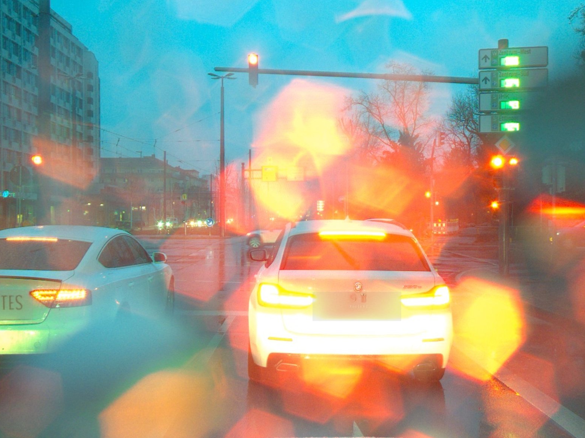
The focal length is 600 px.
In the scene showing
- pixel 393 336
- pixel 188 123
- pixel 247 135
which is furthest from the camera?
pixel 247 135

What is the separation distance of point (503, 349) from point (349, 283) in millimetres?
1307

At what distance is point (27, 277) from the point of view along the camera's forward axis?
5127 millimetres

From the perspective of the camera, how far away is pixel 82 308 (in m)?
5.19

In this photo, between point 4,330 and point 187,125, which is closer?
point 4,330

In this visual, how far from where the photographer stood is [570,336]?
25.7 ft

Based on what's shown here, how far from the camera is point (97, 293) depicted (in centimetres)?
538

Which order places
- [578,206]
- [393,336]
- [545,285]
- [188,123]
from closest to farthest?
[393,336]
[545,285]
[578,206]
[188,123]

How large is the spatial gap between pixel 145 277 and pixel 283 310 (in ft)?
8.59

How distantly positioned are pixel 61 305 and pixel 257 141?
64.7 metres

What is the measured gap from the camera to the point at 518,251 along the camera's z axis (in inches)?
186

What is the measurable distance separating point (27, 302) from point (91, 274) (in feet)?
1.83

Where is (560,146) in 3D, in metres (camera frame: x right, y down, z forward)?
(7.13, -1.85, 15.85)

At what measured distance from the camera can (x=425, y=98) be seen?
1660 cm

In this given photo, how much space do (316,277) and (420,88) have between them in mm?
12908

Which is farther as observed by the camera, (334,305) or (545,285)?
(545,285)

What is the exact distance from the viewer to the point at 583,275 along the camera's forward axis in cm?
1539

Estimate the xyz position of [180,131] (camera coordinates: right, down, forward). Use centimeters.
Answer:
(-893, -668, 4844)

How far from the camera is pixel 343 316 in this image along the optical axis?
4.81 metres

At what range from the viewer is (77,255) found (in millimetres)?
5455

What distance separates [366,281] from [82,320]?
7.96ft

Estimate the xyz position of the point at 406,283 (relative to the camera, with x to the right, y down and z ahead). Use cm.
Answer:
(92, 50, 485)
